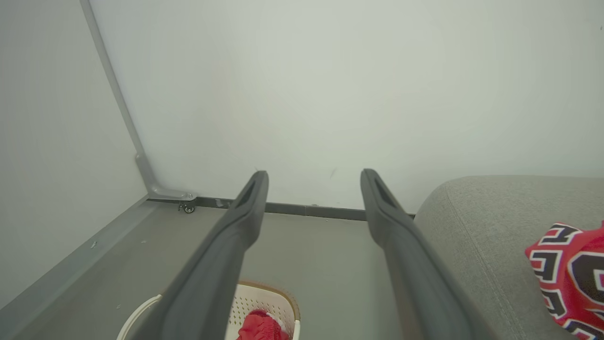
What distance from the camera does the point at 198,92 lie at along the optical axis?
78.3 cm

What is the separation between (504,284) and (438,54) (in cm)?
55.7

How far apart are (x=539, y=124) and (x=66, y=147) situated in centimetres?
137.7

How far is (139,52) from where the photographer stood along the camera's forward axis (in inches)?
29.84

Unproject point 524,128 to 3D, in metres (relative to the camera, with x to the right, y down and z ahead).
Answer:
(0.606, -0.164, 0.611)

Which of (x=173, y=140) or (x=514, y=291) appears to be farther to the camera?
(x=173, y=140)

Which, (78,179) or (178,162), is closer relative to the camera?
(78,179)

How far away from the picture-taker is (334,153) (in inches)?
30.96

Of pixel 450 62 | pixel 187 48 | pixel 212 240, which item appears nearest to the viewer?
pixel 212 240

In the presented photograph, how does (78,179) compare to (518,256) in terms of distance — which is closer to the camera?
(518,256)

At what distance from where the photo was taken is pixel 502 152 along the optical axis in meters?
0.658

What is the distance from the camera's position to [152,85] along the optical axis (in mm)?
811

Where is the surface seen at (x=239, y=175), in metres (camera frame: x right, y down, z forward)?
(-0.252, -0.051, 0.928)

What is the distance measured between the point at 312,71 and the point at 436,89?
34.5 cm

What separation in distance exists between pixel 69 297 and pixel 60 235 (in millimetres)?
195

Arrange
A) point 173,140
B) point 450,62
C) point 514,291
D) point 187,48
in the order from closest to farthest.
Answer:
point 514,291
point 450,62
point 187,48
point 173,140

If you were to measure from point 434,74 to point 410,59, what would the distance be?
0.074m

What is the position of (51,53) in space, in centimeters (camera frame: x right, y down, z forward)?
(-74.4, -39.8, 63.6)

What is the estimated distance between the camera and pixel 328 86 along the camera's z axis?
0.679m

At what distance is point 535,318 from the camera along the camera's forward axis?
8.80 inches

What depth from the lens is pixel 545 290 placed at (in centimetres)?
18.9

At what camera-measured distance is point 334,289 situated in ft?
2.211

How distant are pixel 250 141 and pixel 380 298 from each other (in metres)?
0.654
